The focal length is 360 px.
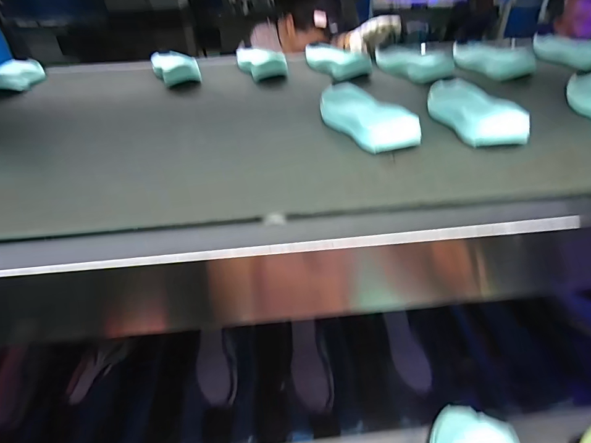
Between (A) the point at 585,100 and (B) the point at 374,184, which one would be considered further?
(A) the point at 585,100

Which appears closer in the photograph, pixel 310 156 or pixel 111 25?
pixel 310 156

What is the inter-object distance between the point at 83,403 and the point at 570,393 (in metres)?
0.925

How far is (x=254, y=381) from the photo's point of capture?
712 mm

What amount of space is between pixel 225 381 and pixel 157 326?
19.5 centimetres

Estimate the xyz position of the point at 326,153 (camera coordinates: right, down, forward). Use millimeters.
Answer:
(43, -94, 505)

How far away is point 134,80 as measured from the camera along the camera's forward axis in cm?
79.2

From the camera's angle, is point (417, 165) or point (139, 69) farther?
point (139, 69)

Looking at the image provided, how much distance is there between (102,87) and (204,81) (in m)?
0.209

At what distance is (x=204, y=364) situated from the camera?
711 mm

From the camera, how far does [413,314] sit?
76.9 cm

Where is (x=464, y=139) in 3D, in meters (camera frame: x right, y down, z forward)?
(0.231, -0.112, 0.496)

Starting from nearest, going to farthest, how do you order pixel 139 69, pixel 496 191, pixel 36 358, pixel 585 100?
pixel 496 191, pixel 585 100, pixel 36 358, pixel 139 69

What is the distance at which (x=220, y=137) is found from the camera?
0.583 metres

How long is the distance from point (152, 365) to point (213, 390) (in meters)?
0.162

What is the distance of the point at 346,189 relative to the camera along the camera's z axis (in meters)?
0.416

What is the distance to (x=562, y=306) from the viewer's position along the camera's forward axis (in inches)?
31.23

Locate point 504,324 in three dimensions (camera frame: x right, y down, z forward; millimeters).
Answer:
(464, 229, 805)

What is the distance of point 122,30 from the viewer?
1979mm

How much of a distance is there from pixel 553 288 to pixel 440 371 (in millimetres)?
343

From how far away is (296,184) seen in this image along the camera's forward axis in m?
0.445

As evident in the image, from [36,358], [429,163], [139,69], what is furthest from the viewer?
[139,69]

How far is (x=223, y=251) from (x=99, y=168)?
0.272 metres
